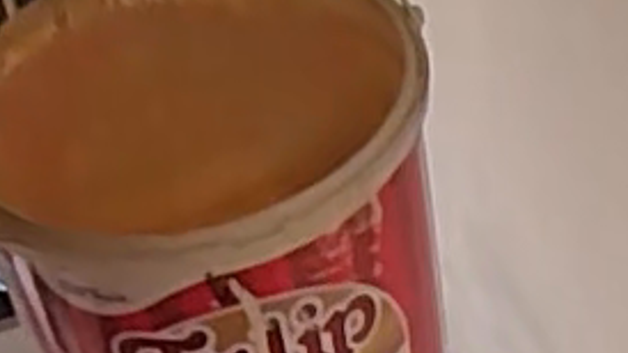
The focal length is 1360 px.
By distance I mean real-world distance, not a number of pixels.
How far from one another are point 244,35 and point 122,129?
79 millimetres

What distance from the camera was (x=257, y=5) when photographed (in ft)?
1.911

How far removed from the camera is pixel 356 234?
0.479m

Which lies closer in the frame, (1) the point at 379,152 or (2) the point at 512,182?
(1) the point at 379,152

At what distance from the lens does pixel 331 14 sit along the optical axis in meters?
0.572

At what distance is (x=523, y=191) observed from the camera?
1.584m

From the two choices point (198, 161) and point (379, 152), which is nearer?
point (379, 152)

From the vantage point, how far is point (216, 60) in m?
0.602

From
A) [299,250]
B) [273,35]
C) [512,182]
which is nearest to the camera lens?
[299,250]

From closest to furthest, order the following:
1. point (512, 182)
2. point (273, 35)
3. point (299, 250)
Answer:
point (299, 250) → point (273, 35) → point (512, 182)

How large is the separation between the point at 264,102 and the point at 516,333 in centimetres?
106.4

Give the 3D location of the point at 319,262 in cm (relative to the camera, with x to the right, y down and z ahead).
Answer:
(0.2, 3.0, 47.4)

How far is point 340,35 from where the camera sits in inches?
22.73

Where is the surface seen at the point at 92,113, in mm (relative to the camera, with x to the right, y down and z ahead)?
(-99, -28, 630)

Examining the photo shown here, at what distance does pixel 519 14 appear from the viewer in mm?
1668

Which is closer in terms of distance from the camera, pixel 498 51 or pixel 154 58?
pixel 154 58

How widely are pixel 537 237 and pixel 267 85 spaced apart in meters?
1.012

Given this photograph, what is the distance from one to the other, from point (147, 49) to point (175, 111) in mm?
30

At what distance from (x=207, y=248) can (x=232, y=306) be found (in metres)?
0.027

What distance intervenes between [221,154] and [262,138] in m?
0.022

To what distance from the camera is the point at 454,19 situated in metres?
1.780

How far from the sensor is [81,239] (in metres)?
0.465

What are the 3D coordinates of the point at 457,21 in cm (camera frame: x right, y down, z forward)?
(18.6, -20.1, 177.8)
